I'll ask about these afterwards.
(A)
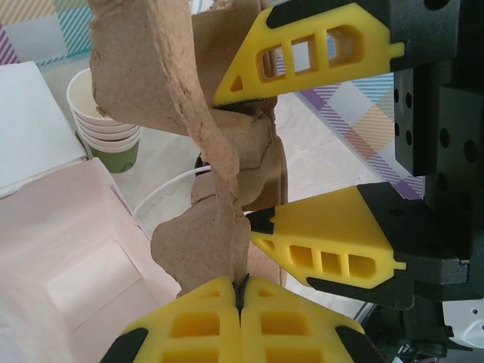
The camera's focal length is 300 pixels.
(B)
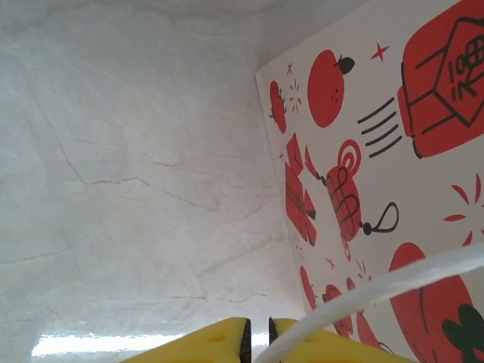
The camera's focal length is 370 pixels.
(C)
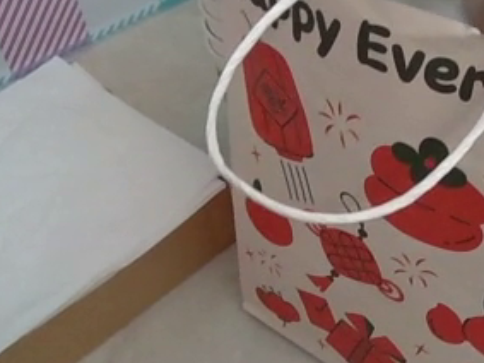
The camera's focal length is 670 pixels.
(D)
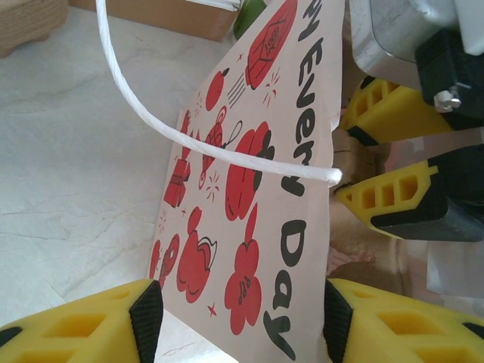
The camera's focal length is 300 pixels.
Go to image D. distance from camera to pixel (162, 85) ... 14 inches.
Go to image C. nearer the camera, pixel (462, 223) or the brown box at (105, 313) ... Pixel (462, 223).
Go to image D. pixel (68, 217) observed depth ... 11 inches.
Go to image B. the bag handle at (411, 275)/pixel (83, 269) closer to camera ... The bag handle at (411, 275).
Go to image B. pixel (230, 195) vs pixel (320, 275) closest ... Pixel (320, 275).
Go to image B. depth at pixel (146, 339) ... 10 inches.
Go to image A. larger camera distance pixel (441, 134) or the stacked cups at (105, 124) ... The stacked cups at (105, 124).
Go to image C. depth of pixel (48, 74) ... 23 inches.
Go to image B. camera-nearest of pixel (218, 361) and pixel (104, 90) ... Pixel (218, 361).
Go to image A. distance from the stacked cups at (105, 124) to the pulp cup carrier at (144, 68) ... 13 inches.
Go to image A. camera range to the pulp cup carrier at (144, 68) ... 3 inches.
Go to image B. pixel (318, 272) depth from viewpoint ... 9 inches.
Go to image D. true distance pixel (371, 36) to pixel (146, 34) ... 14 inches.
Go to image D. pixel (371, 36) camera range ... 3 inches.
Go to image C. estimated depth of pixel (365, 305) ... 14 inches.
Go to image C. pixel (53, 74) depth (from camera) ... 23 inches.
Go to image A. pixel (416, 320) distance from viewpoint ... 16 inches.
